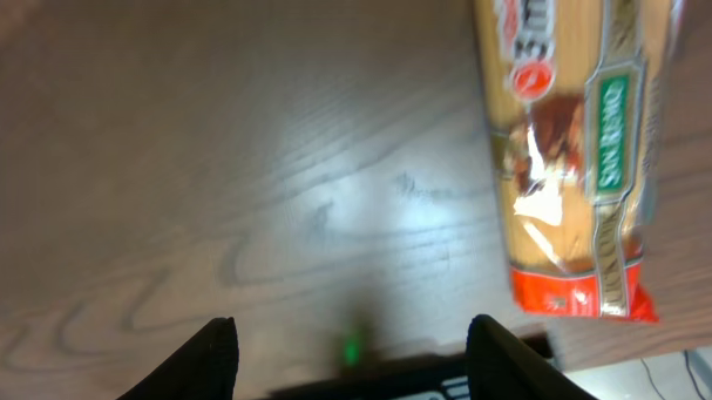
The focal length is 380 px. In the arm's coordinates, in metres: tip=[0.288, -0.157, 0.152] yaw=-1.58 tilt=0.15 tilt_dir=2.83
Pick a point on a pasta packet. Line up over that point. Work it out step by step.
Pasta packet: pixel (576, 54)
Spot straight below the gripper: (369, 120)
Gap right in the image ~ 0.094 m
Gap up in the image ~ 0.048 m
Image right, in the arm's axes = (cos(yaw), sin(yaw)) = (cos(-1.58), sin(-1.58)) = (-0.009, -1.000)
Image up, in the arm's axes = (-sin(yaw), cos(yaw)) = (1.000, -0.009)
Move = gap right * image right + gap up * image up = 0.094 * (-0.009, -1.000) + 0.048 * (1.000, -0.009) = (0.047, -0.094) m
New position = tip + move = (0.288, -0.157) + (0.047, -0.094) = (0.335, -0.251) m
Length of the move = sqrt(0.047**2 + (-0.094)**2) = 0.105 m
Lined up already (within 0.02 m)? 0.105 >= 0.02, so no
